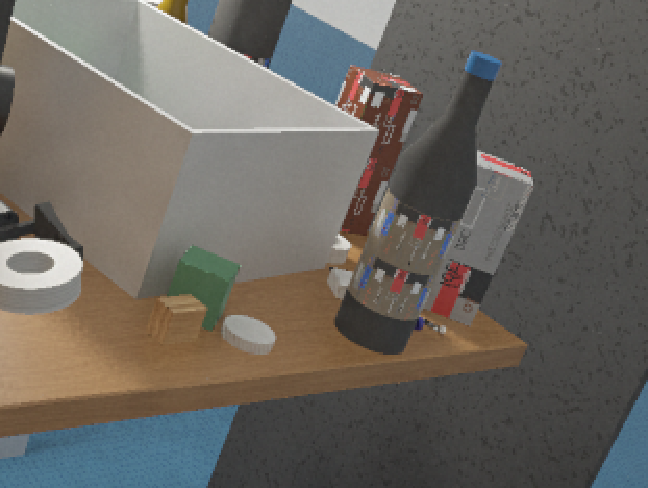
Can you tell how far the cap at <248, 334> is from the camera? Report lengths in centimeters. Answer: 103.3
Looking at this photo, is the point at <432, 23> or the point at <205, 353> farther from where the picture was taken? Answer: point at <432, 23>
How much more remote from the camera is the point at <336, 151> than the block at <205, 282>? Report lengths in centimeters. Answer: 15.6
I need the actual distance from the block at <205, 282> to the bottle at <417, 220>, not the on-screen one. Report lengths in centimeters. Answer: 21.1
What is the depth value of the point at <521, 228>? Report lengths in centimeters. Answer: 164.3
Compute the depth of the point at <513, 301> in camera coordinates. Report lengths in centimeters. Answer: 165.4
Looking at this photo, is the point at <228, 69> farther from the camera than the point at <428, 167>? Yes or no? Answer: Yes
